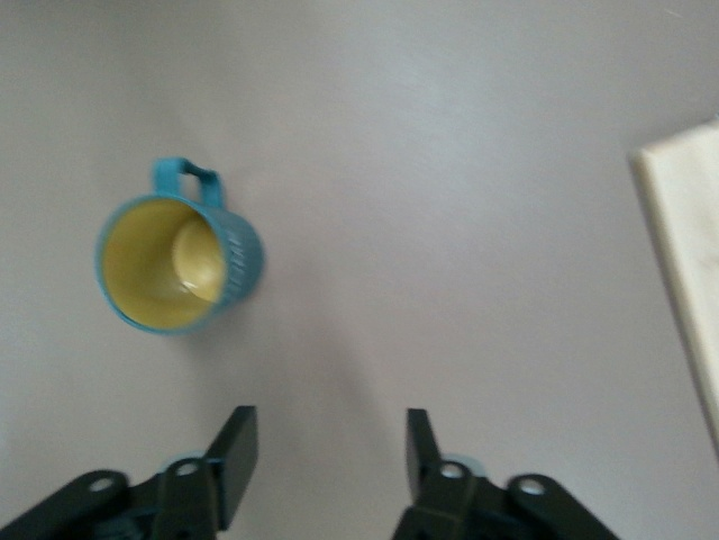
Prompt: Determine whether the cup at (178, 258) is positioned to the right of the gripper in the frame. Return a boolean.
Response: false

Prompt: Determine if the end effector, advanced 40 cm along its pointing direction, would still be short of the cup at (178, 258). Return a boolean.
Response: false

